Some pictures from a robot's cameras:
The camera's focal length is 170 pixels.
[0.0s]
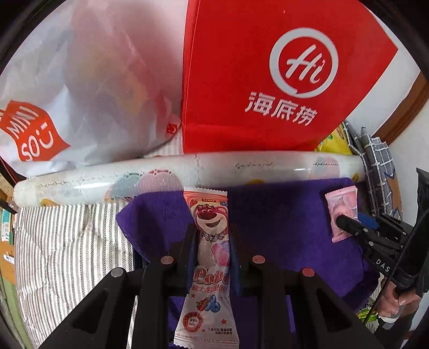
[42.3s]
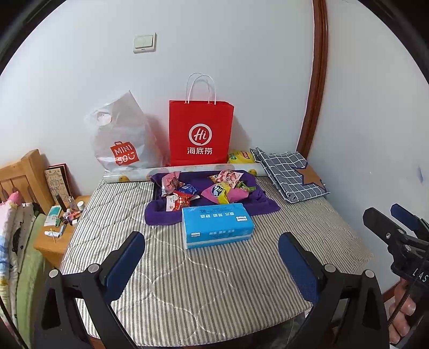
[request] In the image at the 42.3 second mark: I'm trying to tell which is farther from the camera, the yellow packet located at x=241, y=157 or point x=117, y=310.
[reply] the yellow packet located at x=241, y=157
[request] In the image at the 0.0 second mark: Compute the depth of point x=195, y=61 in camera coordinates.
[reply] 4.3 inches
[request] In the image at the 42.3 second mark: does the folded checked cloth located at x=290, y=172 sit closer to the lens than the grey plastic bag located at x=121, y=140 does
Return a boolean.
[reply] false
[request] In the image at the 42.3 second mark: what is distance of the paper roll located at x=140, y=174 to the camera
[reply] 21.6 inches
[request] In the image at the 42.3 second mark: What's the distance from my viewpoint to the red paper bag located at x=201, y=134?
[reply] 23.0 inches
